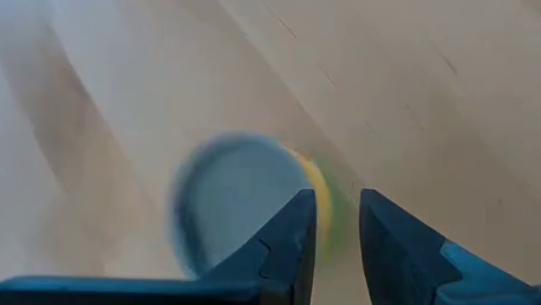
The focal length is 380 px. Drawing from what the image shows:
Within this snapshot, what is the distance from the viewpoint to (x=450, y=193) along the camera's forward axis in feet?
0.490

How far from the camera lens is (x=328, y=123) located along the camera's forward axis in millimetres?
173

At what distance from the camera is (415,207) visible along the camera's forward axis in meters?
0.155

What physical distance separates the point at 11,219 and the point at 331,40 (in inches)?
9.30

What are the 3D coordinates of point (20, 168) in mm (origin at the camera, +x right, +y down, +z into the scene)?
(-163, 10, 263)

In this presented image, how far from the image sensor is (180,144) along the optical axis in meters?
0.208

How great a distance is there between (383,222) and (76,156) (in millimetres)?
215

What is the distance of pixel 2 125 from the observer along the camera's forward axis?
274mm

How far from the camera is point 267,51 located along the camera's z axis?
18.9 cm

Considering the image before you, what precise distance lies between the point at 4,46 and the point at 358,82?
0.257 meters

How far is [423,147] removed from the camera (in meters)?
0.155

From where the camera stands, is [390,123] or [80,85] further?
[80,85]

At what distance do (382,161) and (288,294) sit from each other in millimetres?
119

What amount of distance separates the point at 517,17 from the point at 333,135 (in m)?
0.088

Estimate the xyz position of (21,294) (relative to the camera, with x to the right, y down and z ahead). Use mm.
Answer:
(-23, 13, 38)

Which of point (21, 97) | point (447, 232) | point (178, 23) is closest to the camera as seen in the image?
point (447, 232)

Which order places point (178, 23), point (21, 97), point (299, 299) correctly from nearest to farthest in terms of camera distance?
point (299, 299) → point (178, 23) → point (21, 97)

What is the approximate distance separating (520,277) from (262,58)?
14.5 centimetres

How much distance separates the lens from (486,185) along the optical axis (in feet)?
0.472

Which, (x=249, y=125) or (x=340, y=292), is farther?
(x=249, y=125)

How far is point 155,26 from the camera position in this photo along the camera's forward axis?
8.71 inches

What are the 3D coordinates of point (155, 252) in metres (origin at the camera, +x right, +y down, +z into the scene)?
(-0.061, 0.053, 0.211)

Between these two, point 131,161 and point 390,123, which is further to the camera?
point 131,161
